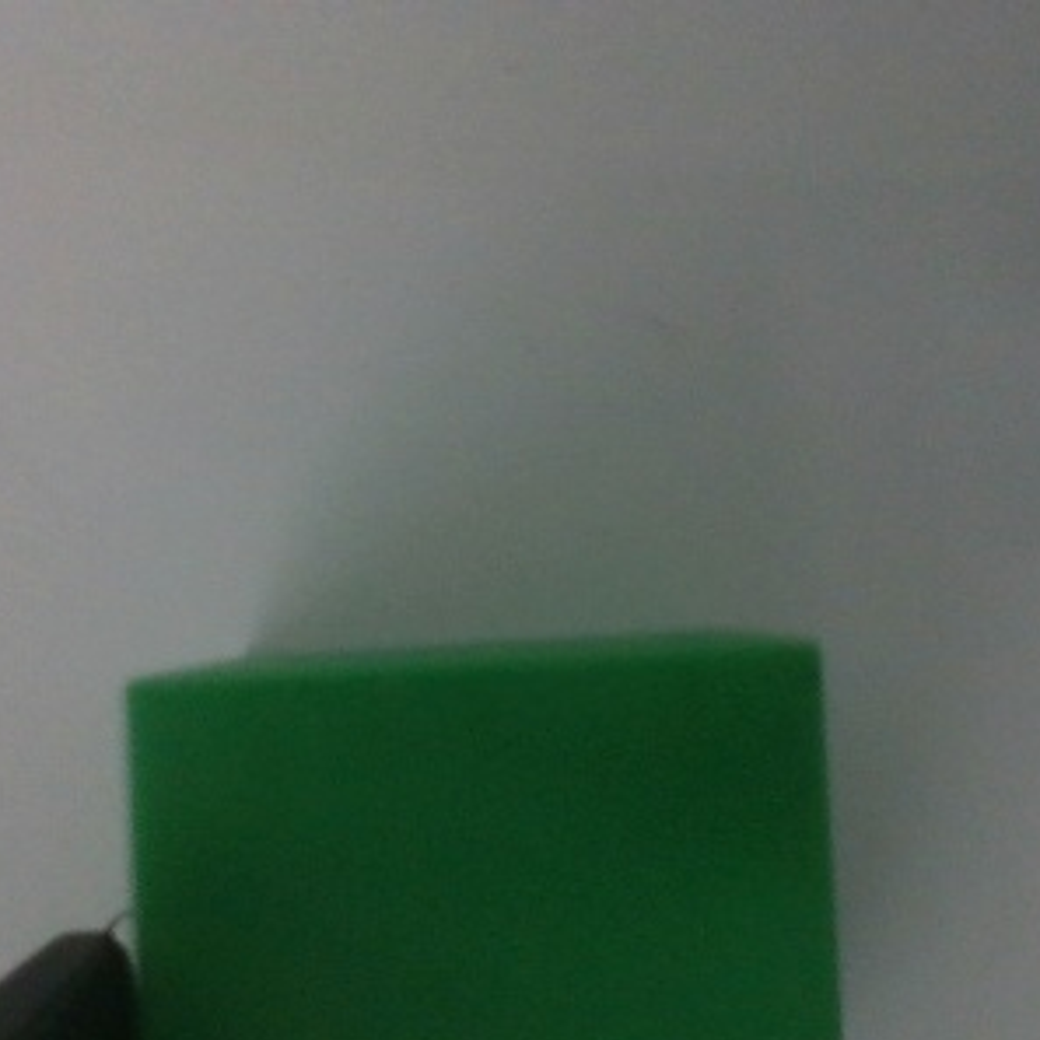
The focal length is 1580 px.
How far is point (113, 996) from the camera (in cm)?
11.2
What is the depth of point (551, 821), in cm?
11.5
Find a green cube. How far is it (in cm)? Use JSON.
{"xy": [484, 863], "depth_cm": 11.5}
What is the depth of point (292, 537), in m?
0.175
